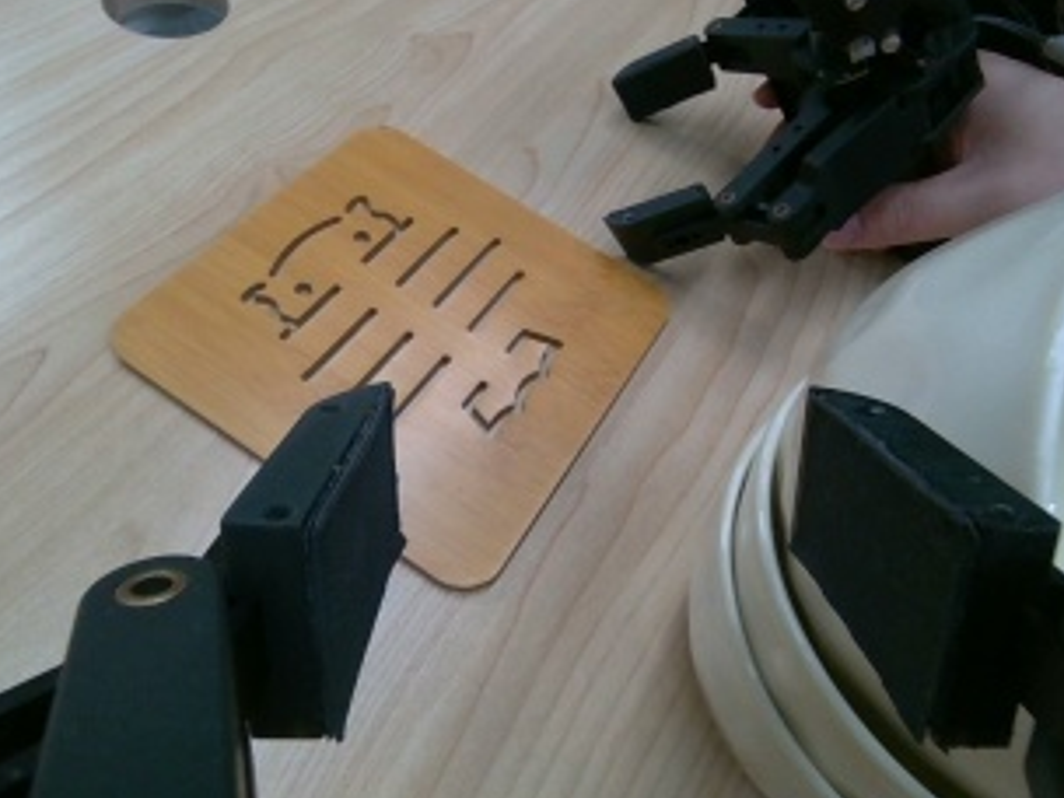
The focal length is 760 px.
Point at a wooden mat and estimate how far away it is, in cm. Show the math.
Pixel: (386, 330)
Edges: (243, 221), (577, 452)
Size in pixels = sqrt((577 - 243)^2 + (452 - 221)^2) = 406 px
True size ≈ 14.0 cm
Depth = focal length * true size / size in pixels = 760 * 14.0 / 406 = 26.2 cm
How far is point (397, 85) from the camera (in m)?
0.32
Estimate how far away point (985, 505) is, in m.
0.07
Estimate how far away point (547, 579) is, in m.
0.22
